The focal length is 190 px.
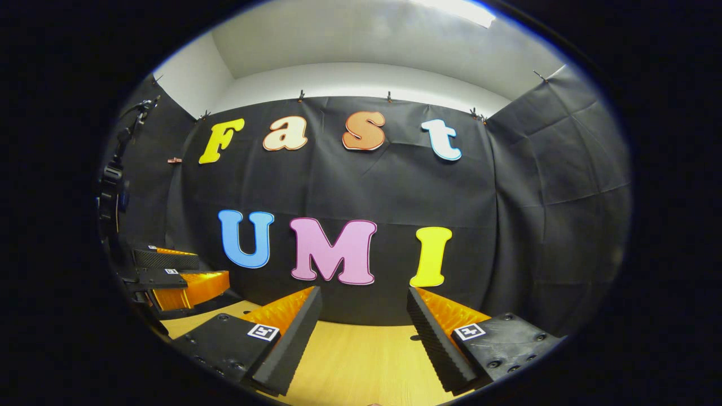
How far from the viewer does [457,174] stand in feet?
2.404

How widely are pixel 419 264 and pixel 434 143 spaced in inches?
24.75

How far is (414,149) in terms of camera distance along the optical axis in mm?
745

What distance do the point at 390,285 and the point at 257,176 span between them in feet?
2.653

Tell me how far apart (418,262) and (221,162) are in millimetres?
1136

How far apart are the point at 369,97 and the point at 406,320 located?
4.327 feet

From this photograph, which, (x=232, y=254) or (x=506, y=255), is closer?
(x=506, y=255)

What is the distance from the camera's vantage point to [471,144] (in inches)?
30.24

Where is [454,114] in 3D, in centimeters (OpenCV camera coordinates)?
(54.6, -63.3, 81.9)

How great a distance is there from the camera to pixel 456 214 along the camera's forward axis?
708mm

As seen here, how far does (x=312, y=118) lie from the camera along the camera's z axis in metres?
0.774

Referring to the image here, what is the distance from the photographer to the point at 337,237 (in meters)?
0.695

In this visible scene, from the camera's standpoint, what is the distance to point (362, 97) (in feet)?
2.672

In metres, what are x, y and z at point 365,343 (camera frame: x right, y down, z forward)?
(0.012, 0.670, 0.573)

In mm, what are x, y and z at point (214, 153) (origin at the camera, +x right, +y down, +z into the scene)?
(-859, -365, 724)

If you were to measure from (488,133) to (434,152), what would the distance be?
49.3 cm

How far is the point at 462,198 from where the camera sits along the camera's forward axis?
0.718m

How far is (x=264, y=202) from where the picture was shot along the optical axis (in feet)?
2.323

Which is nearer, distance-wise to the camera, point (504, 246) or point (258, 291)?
point (504, 246)

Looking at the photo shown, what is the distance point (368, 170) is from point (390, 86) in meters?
0.729
